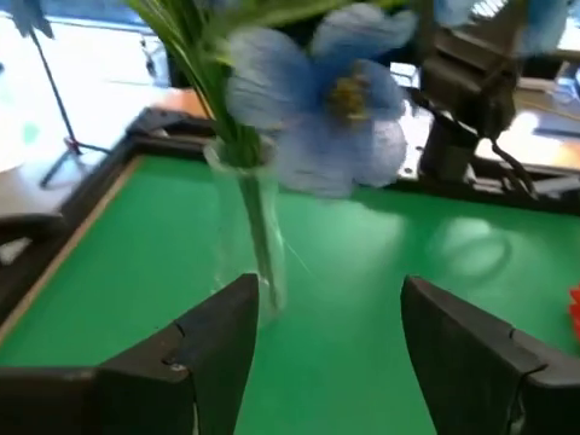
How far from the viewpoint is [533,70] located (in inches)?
27.06

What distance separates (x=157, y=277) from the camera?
332 millimetres

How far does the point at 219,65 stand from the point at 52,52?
312.3 cm

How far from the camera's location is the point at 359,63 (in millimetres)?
138

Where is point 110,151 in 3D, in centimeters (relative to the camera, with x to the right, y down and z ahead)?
(-19.8, -7.3, 43.5)

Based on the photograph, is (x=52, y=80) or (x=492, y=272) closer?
(x=492, y=272)

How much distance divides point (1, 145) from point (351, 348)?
2.118m

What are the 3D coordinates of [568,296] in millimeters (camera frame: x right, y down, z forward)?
(248, 71, 340)

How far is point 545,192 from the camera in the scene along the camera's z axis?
41.3cm

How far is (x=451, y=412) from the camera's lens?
76 millimetres

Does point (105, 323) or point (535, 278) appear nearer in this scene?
point (105, 323)

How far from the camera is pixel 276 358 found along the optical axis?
285 millimetres

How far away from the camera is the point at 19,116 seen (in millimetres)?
2084

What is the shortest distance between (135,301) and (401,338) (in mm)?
212

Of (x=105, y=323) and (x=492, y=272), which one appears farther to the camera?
(x=492, y=272)

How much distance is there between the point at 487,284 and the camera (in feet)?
1.135

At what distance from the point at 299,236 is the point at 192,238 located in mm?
100
